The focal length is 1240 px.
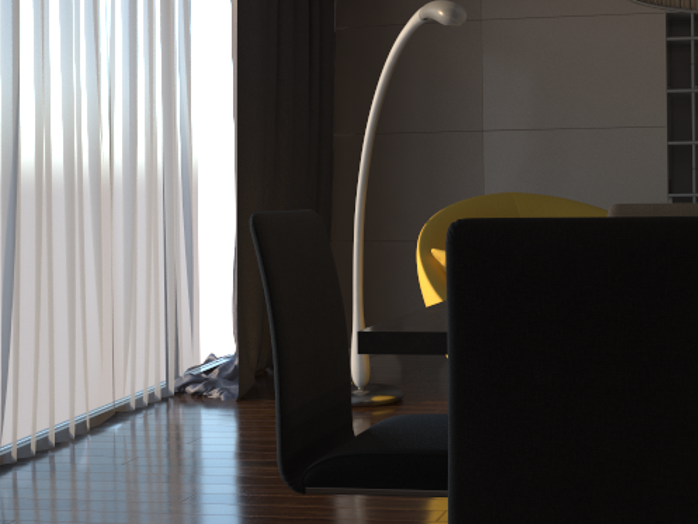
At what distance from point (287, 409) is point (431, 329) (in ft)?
1.68

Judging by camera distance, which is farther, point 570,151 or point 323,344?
point 570,151

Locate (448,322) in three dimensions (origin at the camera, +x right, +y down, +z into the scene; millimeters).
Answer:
(138, 83, 1715)

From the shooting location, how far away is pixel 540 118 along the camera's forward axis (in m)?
7.58

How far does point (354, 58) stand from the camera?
810cm

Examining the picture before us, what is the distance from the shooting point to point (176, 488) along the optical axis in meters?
4.45

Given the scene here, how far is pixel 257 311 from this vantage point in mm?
6492

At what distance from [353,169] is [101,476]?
383cm

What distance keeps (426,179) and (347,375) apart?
5083 millimetres

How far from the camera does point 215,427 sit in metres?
5.56

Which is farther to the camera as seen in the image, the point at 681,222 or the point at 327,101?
the point at 327,101

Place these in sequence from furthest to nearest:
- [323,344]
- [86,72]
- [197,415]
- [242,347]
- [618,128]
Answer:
1. [618,128]
2. [242,347]
3. [197,415]
4. [86,72]
5. [323,344]

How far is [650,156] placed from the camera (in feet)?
24.2

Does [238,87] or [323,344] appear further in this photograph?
[238,87]

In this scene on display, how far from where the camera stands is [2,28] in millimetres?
4795

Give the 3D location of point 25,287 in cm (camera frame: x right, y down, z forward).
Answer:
(-121, 9, 503)

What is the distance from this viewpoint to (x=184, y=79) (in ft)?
21.5

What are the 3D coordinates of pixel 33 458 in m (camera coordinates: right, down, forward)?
(-1.19, 0.75, 5.07)

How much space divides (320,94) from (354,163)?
554 mm

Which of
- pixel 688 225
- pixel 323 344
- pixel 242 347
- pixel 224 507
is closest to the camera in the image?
pixel 688 225

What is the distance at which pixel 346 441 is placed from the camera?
114 inches

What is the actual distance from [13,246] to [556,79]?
12.6ft

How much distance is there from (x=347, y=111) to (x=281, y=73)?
117 cm
